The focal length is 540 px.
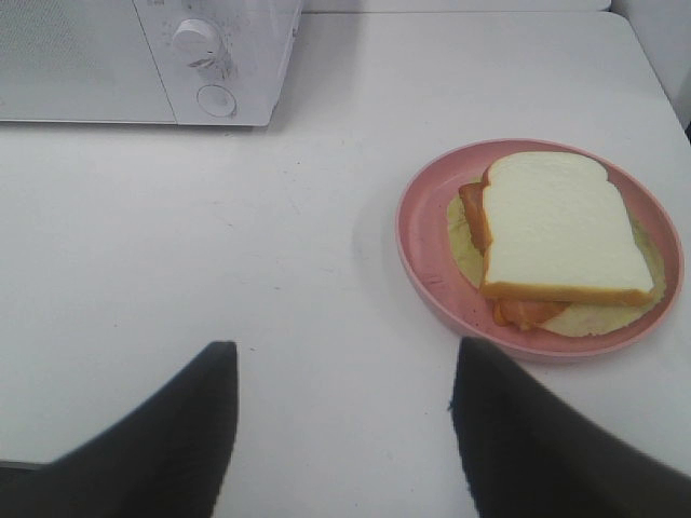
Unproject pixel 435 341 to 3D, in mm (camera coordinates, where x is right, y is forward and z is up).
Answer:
(65, 389, -75)

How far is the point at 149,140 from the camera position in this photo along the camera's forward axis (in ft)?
1.797

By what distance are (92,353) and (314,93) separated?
34.5 cm

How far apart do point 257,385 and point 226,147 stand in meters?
0.260

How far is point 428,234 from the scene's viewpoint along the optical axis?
1.442 ft

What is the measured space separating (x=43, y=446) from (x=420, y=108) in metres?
0.441

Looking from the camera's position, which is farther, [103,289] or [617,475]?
[103,289]

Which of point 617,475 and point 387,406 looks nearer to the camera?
point 617,475

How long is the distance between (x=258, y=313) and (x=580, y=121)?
372mm

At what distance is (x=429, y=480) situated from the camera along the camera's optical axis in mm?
329

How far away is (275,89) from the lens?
0.538 metres

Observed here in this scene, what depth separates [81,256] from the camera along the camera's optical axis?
45.5cm

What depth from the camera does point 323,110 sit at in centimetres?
56.9

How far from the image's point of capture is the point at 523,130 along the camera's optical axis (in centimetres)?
53.7

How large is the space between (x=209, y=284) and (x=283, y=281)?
2.30 inches

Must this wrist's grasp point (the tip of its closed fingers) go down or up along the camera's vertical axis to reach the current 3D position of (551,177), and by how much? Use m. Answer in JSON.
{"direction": "up", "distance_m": 0.078}

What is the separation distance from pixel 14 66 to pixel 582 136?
1.762 feet

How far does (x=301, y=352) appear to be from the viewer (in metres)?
0.388

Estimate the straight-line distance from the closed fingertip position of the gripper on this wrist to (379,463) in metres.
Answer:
0.243

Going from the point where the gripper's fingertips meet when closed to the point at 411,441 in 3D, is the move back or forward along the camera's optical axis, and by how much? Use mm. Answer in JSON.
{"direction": "forward", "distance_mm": 224}

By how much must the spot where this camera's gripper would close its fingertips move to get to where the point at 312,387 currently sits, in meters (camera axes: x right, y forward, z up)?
(-0.023, 0.250, -0.072)

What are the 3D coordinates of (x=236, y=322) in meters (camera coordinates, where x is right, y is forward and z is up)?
(-0.082, 0.406, -0.063)

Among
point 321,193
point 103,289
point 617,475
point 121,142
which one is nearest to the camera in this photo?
point 617,475

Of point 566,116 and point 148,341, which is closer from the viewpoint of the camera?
point 148,341

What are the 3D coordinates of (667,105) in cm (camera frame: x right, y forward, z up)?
(32.8, 55.4, 13.5)

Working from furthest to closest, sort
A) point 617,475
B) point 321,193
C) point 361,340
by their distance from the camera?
point 321,193 → point 361,340 → point 617,475

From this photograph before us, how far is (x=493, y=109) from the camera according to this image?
561 millimetres
